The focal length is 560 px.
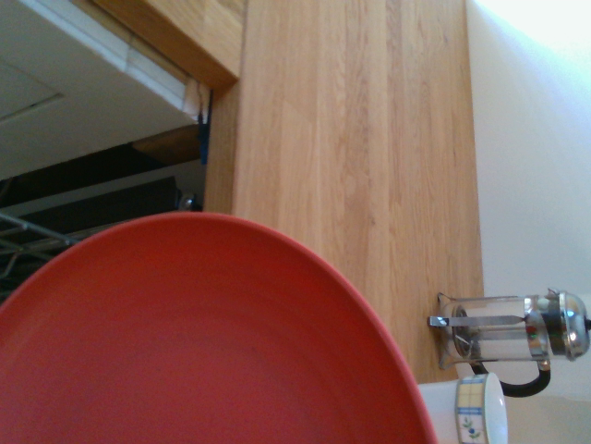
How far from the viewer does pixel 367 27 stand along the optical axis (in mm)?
563

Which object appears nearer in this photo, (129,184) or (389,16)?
(129,184)

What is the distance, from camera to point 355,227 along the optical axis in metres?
0.482

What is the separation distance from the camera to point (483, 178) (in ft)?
2.806

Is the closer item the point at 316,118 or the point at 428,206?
the point at 316,118

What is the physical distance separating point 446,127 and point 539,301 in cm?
27.0

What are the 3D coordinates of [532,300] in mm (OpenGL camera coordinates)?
(242, -86, -581)

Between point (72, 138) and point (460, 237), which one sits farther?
point (460, 237)

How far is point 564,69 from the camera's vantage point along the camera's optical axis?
33.20 inches

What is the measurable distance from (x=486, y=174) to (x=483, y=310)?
1.041 ft

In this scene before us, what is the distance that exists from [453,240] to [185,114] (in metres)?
0.445

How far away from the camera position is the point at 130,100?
35.9 cm

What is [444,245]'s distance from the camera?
67.4 cm

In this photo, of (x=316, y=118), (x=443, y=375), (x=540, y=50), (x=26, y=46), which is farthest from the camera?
(x=540, y=50)

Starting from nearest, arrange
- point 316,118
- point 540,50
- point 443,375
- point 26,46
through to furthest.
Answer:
point 26,46 → point 316,118 → point 443,375 → point 540,50

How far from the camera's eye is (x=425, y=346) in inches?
22.93

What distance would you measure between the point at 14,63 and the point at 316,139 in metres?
0.216

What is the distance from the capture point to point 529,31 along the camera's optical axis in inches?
34.90

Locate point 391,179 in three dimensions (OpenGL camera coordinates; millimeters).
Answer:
(95, 37, -565)

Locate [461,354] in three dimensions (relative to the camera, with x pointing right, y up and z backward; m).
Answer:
(0.175, -0.147, -0.601)

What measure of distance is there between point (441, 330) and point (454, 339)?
0.017m

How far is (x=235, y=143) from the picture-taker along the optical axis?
360 millimetres

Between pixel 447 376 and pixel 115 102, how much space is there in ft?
1.502
